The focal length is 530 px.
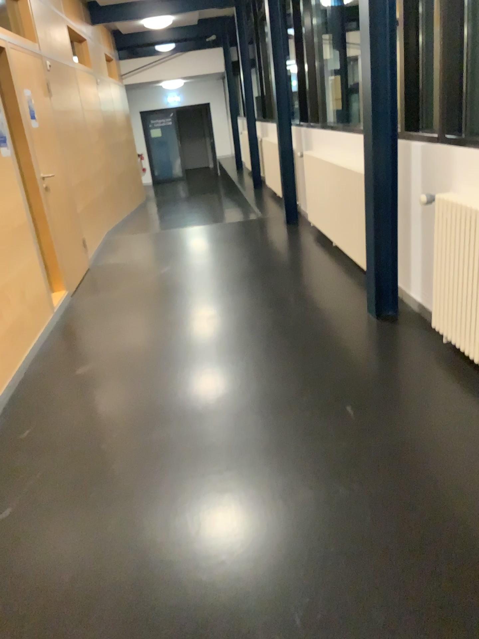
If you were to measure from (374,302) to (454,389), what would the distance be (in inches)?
38.1

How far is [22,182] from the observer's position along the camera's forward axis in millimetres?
3676

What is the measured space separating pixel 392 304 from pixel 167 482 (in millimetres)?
1921

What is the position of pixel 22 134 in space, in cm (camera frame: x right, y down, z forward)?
(-153, -126, 378)

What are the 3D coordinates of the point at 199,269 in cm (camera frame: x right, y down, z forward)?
(-36, -40, 497)

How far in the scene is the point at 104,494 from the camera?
2170 millimetres

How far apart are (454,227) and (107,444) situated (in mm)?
1969

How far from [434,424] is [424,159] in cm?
157

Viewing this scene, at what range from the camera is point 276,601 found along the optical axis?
1.60 meters

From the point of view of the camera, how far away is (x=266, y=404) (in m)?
2.66

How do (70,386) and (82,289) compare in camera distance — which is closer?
(70,386)

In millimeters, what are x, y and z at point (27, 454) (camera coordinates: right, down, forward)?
(-995, 668, 2520)

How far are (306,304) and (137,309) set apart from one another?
4.35 feet

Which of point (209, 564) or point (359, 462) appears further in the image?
point (359, 462)

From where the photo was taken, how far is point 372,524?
1.84 meters

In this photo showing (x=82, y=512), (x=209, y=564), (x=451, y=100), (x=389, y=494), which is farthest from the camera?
(x=451, y=100)

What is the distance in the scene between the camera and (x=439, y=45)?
2932 millimetres

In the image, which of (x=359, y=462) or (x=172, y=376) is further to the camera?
(x=172, y=376)

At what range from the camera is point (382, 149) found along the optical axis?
10.1ft

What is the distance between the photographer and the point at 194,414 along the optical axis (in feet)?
8.70

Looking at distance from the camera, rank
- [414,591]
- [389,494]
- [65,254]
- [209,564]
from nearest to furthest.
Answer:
[414,591] < [209,564] < [389,494] < [65,254]

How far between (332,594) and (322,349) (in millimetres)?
1702

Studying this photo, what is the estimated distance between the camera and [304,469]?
7.05 feet
